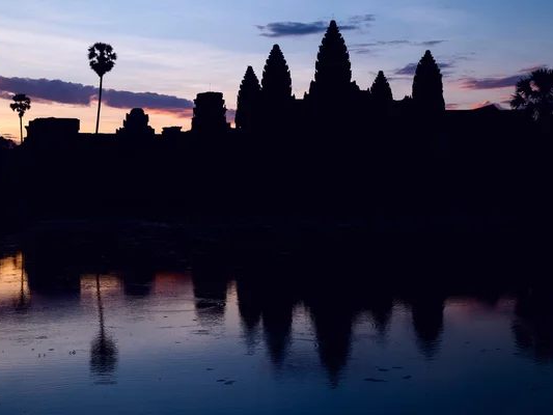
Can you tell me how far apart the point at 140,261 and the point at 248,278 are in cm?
536

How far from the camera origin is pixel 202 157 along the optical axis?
59691 millimetres

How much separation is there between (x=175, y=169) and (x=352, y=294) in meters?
44.7

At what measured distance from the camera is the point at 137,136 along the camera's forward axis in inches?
2626

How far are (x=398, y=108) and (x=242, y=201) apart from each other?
32271 millimetres

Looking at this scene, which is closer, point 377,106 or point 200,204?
point 200,204

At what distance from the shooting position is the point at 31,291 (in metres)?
17.1

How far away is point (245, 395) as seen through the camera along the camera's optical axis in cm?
887

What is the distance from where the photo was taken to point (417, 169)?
187ft

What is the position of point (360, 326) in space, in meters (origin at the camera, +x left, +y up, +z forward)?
(-1.59, -2.25, 12.92)

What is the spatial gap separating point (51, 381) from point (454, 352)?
621 centimetres

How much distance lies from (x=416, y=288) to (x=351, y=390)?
8466 millimetres

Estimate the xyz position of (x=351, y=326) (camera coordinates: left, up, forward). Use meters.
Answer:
(-1.41, -2.24, 12.91)

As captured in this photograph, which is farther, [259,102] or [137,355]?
[259,102]

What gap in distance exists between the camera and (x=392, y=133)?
61726mm

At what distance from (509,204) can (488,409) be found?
43.9m

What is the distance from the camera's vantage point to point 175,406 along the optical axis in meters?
8.45

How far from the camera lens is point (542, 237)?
30905 mm

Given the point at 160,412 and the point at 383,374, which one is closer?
the point at 160,412

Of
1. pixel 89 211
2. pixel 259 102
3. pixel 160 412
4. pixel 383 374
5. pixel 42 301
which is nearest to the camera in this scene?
pixel 160 412

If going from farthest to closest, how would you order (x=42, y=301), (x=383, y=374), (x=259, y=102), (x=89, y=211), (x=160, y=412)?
(x=259, y=102) > (x=89, y=211) > (x=42, y=301) > (x=383, y=374) > (x=160, y=412)

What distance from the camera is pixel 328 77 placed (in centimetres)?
6313

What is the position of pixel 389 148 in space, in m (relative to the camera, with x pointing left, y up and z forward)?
(-9.82, 5.09, 59.35)
